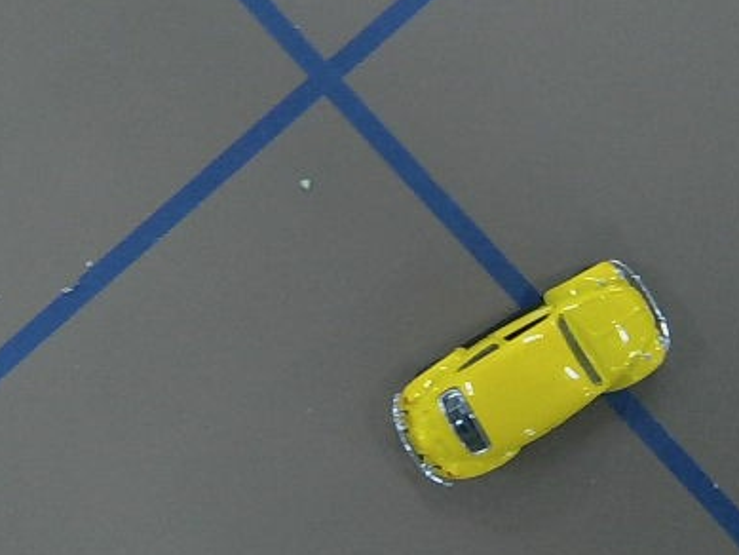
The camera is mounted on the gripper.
Question: What's the z-distance of pixel <663, 527> from the camera, in cm? Tell me briefly.
Answer: Around 34.1 centimetres.

Question: What's the z-distance of pixel <730, 405> from the camera, in cm? Tell me briefly.
Answer: Around 34.2 centimetres.

Question: What's the z-distance of pixel <485, 306> from the camera, in cm? Tell me briefly.
Answer: Around 34.5 centimetres.

Question: What's the z-distance of pixel <46, 63> from the camera, in cm? Tell me briefly.
Answer: Around 34.7 centimetres.

